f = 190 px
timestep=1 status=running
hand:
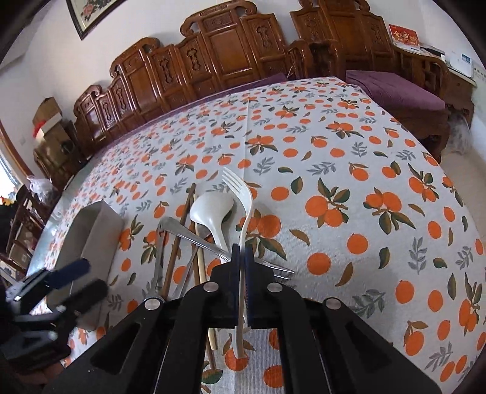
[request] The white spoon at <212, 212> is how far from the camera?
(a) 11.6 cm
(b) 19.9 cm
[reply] b
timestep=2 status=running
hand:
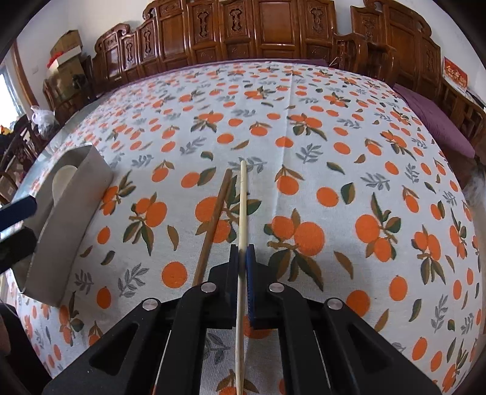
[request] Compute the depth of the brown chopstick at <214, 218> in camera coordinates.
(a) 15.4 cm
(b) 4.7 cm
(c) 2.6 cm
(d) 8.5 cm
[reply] a
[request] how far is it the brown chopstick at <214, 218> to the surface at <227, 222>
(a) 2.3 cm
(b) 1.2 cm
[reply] b
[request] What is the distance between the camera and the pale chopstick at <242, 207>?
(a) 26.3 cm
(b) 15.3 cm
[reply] b
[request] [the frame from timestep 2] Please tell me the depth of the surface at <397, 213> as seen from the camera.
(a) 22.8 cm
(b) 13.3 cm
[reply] b
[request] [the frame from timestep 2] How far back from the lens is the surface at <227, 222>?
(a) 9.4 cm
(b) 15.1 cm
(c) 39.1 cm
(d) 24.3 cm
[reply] b
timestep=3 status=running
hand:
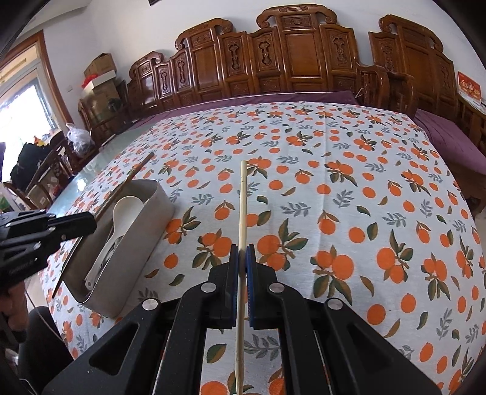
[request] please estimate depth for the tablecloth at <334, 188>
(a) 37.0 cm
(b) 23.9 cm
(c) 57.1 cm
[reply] b
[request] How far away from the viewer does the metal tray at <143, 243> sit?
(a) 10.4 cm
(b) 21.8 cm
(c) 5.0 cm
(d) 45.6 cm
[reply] b
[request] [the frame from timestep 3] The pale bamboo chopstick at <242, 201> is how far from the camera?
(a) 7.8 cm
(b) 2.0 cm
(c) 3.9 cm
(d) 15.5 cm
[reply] d
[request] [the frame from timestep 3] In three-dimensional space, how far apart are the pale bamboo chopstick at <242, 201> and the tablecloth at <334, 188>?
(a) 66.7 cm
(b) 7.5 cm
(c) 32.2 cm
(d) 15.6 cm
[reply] d
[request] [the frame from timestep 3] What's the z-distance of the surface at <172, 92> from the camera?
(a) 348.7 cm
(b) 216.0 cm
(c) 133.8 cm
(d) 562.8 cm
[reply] c
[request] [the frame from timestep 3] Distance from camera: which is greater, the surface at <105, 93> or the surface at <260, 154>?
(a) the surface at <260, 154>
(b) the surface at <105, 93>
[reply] b
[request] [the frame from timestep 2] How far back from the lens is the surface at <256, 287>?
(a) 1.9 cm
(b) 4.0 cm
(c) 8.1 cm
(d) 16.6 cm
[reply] c
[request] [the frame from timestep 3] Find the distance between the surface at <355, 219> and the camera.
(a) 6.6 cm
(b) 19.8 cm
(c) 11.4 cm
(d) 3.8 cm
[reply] b
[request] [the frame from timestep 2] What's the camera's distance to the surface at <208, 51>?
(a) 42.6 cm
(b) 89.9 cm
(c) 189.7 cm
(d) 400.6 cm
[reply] b
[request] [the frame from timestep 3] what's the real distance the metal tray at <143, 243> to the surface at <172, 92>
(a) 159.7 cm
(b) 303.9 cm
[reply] a
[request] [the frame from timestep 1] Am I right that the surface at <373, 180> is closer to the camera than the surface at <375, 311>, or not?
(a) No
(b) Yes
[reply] a
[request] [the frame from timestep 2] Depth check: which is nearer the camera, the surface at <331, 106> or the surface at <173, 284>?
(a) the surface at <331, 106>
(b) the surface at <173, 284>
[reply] b
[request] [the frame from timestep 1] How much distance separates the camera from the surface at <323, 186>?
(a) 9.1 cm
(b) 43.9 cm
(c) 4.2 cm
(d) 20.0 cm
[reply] d
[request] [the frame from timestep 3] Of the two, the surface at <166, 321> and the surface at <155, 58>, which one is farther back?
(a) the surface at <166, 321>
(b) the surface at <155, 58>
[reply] b
